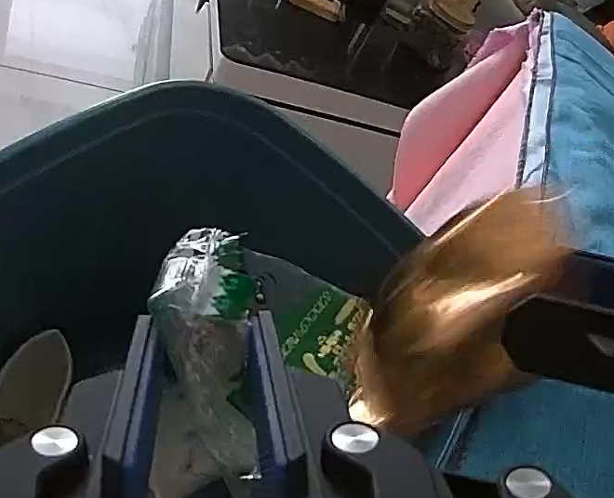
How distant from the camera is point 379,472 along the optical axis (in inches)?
2.96

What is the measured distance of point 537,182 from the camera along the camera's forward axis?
227mm

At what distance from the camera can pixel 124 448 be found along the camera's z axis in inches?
3.06

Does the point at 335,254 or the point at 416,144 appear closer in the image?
the point at 335,254

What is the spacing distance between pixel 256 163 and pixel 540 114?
145mm

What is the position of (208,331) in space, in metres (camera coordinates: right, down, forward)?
(-0.021, 0.018, 0.121)

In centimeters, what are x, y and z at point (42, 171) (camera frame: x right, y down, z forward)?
(-9.3, -2.6, 18.5)

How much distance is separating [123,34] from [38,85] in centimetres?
30.4

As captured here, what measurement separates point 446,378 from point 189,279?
0.265 ft

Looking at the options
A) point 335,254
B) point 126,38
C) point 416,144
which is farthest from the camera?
point 126,38

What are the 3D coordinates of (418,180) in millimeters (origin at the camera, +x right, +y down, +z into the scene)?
(93, -55, 467)

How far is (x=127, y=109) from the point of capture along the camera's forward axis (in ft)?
0.68

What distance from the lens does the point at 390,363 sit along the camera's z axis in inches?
6.75

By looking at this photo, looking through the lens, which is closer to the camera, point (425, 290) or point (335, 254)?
point (425, 290)

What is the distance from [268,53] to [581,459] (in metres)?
0.70

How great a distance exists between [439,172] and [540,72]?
0.14 m

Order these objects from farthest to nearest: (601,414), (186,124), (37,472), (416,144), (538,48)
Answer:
(416,144), (538,48), (186,124), (601,414), (37,472)

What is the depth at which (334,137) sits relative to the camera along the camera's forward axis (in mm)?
799

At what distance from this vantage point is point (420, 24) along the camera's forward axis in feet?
2.93

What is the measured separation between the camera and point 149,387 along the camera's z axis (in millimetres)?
94

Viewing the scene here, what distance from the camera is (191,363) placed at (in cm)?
12.0

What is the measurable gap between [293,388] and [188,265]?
4.5 centimetres

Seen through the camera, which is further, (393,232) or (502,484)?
(393,232)
